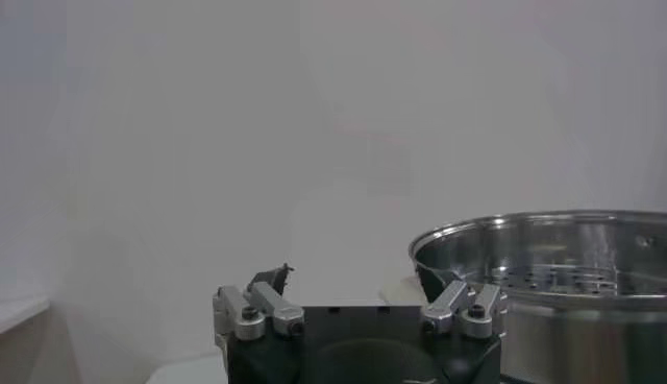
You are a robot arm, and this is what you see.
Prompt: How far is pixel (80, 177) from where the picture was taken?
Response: 60.7 cm

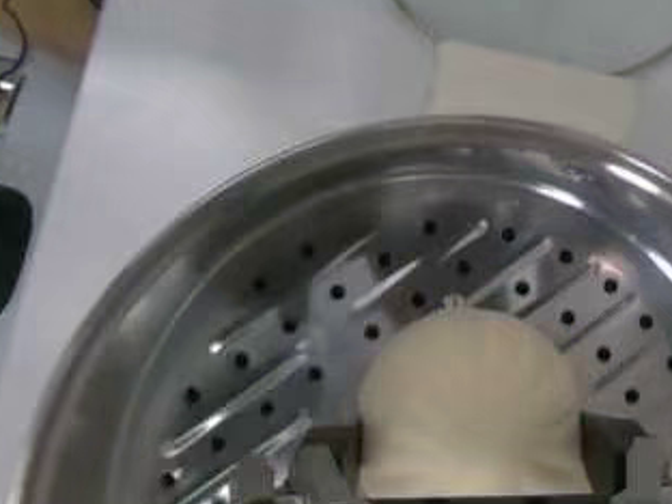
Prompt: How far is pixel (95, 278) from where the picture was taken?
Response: 47.1 cm

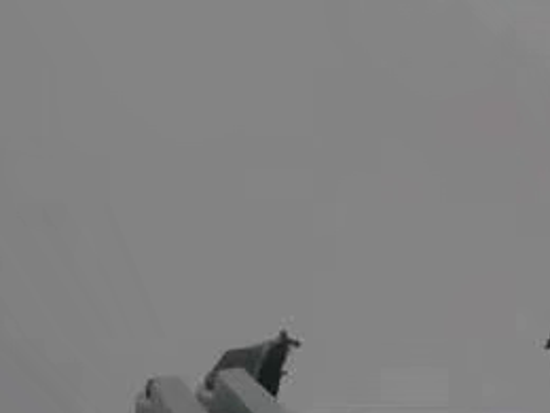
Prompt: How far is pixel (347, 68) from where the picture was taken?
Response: 63.5 cm

